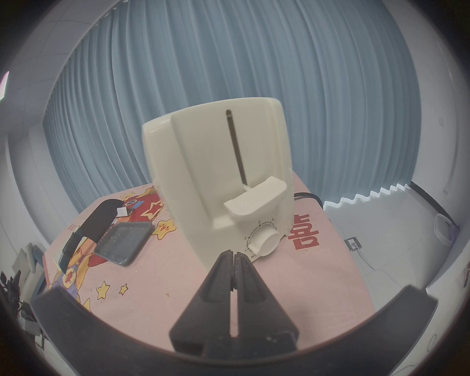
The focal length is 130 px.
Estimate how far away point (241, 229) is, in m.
0.106
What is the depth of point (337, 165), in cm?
90.9
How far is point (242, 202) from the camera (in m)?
0.090
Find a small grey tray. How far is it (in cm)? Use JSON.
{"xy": [126, 238], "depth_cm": 21.2}
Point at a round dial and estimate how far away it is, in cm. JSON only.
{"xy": [265, 239], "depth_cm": 11.0}
